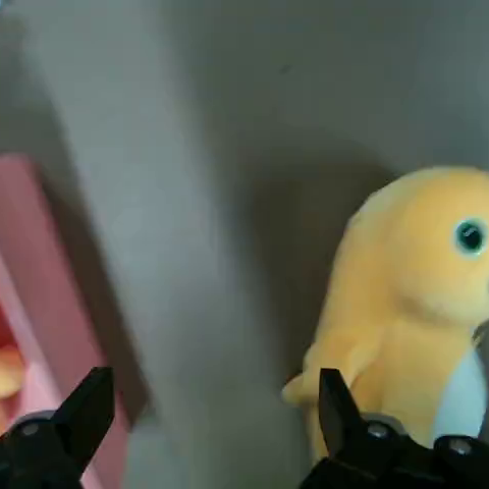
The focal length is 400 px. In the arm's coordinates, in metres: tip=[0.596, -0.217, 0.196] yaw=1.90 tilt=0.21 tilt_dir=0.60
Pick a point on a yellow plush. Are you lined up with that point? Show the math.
Yellow plush: at (426, 269)
Where the gripper would land: (219, 234)
Offset right in the picture ≈ 0.126 m
Offset up in the picture ≈ 0.009 m (measured in the arm's xy plane; from this camera angle, the point appears below the landing spot)
Picture right, in the arm's axes = (cos(yaw), sin(yaw)) = (cos(1.90), sin(1.90)) = (-0.323, 0.946)
Picture up, in the arm's axes = (-sin(yaw), cos(yaw)) = (-0.946, -0.323)
Move = offset right · picture right + offset up · picture up = 0.126 · (-0.323, 0.946) + 0.009 · (-0.946, -0.323) = (-0.049, 0.116) m
Goal = tip + move = (0.596, -0.217) + (-0.049, 0.116) = (0.547, -0.101) m
Length of the move = √((-0.049)² + 0.116²) = 0.126 m
Lined up (within 0.02 m)? 0.126 ≥ 0.02, so no
